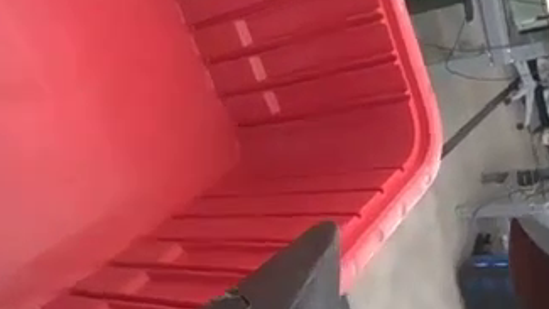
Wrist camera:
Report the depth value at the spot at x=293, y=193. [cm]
Its depth is about 43.0 cm.

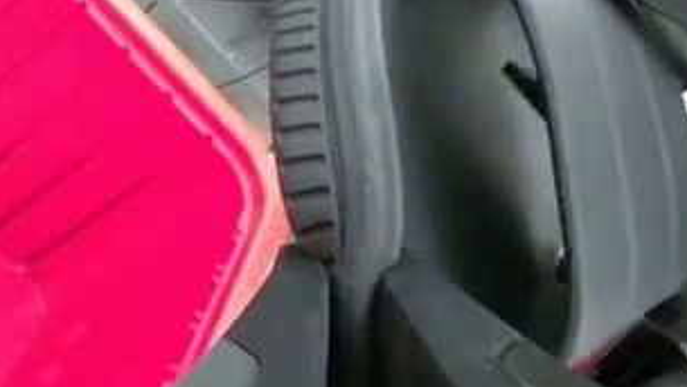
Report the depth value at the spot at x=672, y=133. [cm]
Its depth is about 16.0 cm.

